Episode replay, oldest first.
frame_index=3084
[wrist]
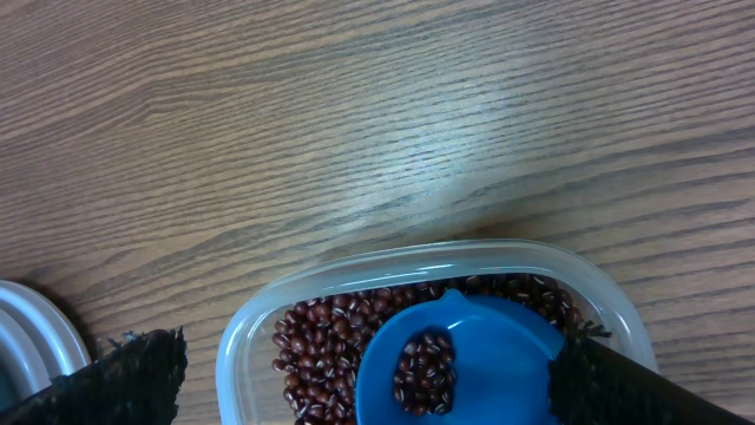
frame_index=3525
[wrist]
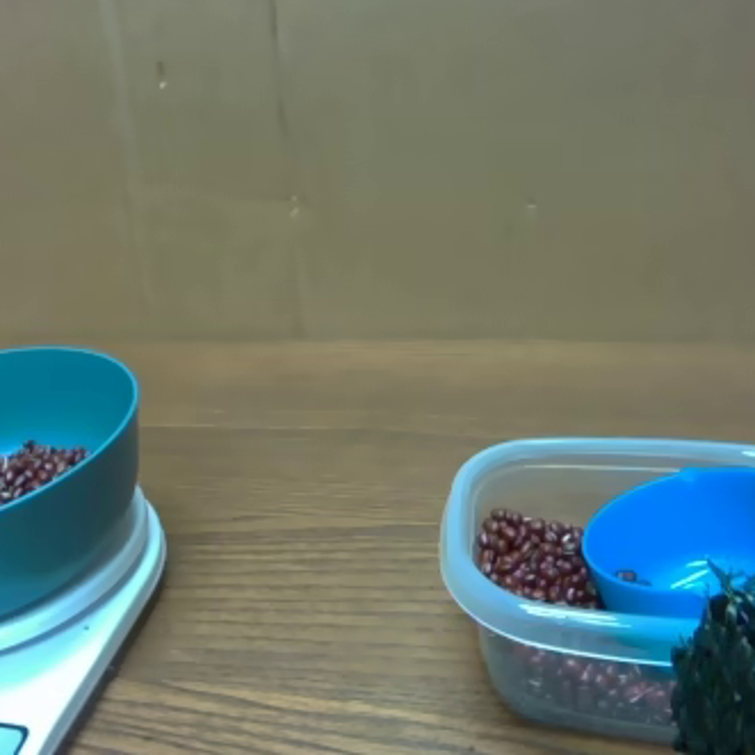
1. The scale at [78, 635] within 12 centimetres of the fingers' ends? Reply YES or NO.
NO
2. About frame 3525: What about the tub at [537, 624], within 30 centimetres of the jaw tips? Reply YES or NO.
YES
